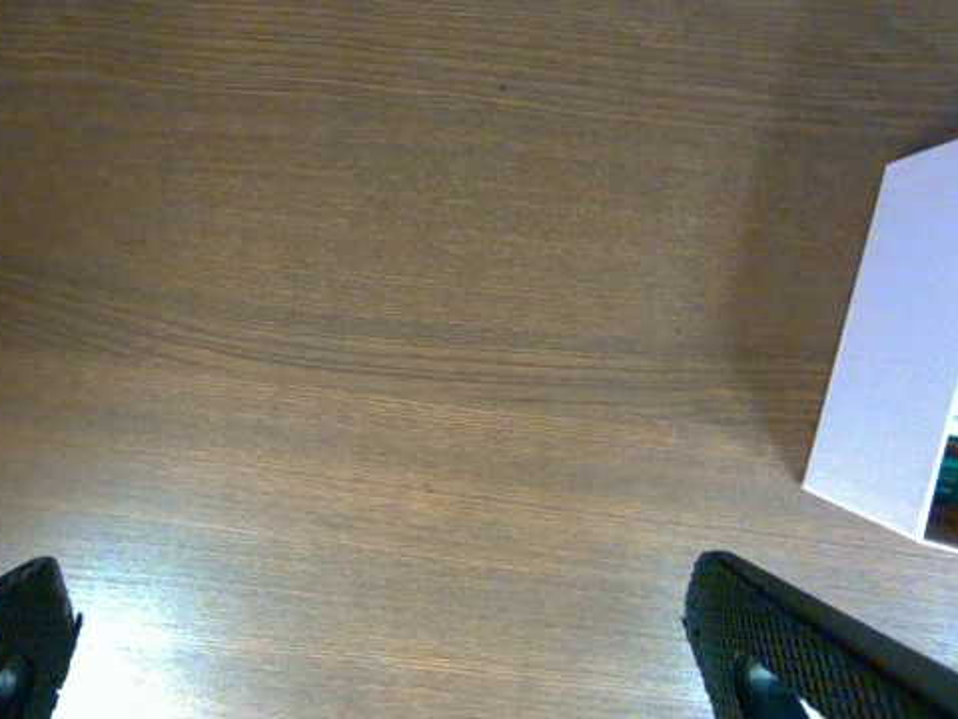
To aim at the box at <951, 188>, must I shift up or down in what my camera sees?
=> up
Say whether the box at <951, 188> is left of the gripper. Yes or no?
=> No
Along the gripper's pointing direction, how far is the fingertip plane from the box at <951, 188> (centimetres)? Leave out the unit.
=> 24.0
